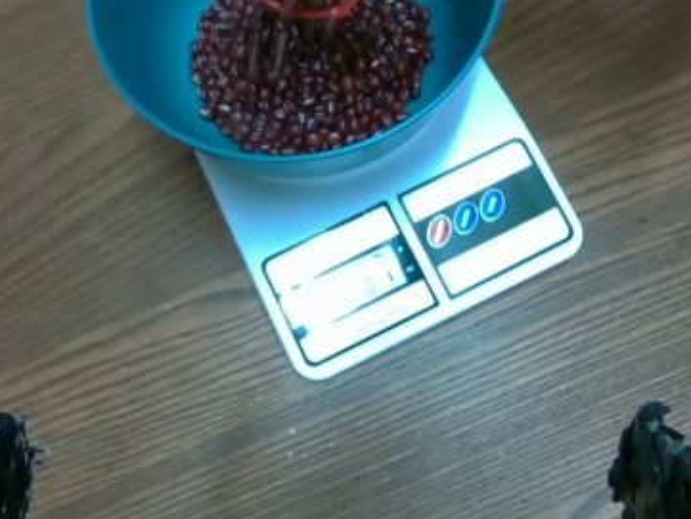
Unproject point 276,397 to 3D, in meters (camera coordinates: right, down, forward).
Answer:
(-0.033, 0.066, 0.303)

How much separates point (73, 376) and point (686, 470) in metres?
0.292

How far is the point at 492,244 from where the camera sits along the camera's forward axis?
0.977 feet

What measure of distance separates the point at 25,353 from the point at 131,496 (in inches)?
3.59

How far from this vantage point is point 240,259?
0.320 meters

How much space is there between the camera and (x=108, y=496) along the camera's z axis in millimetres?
297

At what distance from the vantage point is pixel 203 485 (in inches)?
11.63

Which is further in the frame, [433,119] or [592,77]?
[592,77]

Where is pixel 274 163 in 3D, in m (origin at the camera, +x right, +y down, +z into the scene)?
(-0.026, -0.036, 0.230)

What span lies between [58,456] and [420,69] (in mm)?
254

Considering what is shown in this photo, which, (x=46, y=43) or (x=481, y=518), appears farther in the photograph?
(x=46, y=43)

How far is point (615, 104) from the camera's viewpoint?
0.328m

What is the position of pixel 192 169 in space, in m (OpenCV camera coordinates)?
(-0.083, -0.049, 0.334)

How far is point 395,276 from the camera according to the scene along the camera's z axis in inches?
11.66

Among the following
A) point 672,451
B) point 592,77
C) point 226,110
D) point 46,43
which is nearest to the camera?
point 672,451

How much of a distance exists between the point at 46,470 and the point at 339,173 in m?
0.202

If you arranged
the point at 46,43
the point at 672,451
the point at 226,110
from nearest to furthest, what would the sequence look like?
the point at 672,451 < the point at 226,110 < the point at 46,43

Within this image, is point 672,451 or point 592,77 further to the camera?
point 592,77

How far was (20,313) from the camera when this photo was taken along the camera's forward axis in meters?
0.320

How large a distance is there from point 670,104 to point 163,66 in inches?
10.24

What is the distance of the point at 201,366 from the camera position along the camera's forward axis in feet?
1.012

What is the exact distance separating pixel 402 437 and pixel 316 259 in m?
0.093

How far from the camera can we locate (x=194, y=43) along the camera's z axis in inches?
11.67
